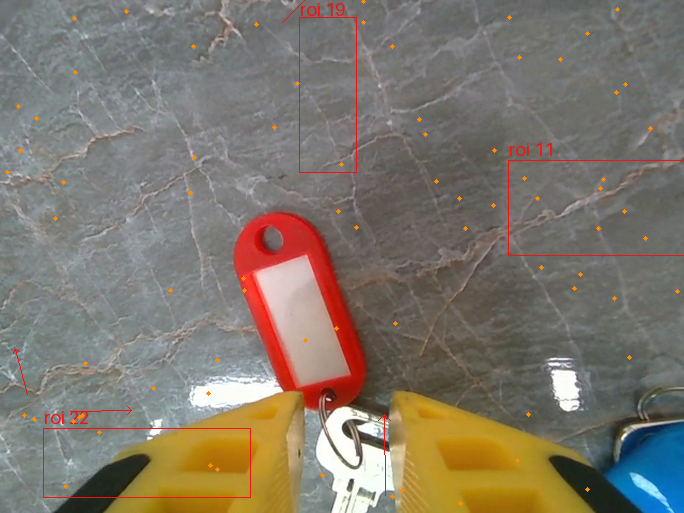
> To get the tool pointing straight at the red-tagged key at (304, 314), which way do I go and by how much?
The offset is 0.010m to the left and 0.017m up.
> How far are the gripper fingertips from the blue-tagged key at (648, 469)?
It's 0.063m.
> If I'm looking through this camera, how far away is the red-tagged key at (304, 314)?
I'd estimate 0.097m.
